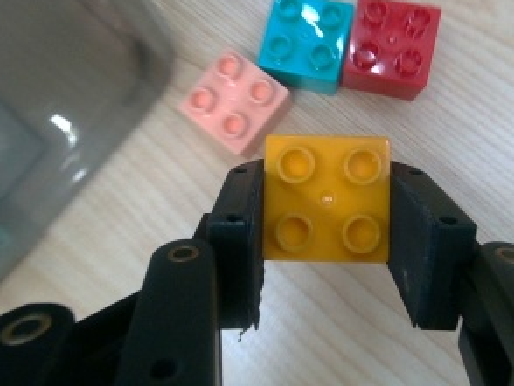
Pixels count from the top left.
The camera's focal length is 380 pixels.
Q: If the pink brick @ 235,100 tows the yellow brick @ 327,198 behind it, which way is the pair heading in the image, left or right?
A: Left.
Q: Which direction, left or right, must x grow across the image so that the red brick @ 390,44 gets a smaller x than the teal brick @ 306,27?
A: Left.
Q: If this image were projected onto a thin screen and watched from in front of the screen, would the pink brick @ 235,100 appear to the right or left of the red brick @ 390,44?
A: Left.
